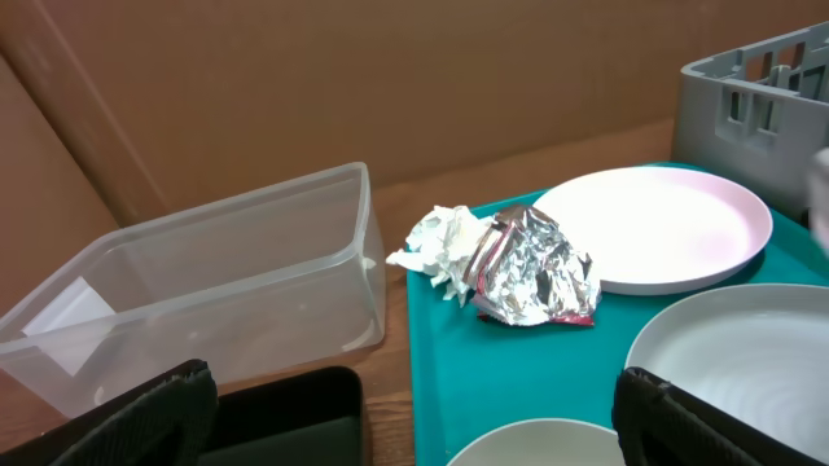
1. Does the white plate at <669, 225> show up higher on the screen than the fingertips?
Yes.
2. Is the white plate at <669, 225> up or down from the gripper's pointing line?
Move down.
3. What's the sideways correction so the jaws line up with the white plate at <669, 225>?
Close to 22.2 centimetres to the right.
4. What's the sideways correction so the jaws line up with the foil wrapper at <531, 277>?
Close to 8.3 centimetres to the right.
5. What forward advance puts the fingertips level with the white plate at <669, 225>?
About 26.3 centimetres along the axis.
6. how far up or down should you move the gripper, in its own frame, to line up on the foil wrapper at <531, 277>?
You'd move 9.0 centimetres down.
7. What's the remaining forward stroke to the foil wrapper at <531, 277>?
18.9 centimetres ahead.
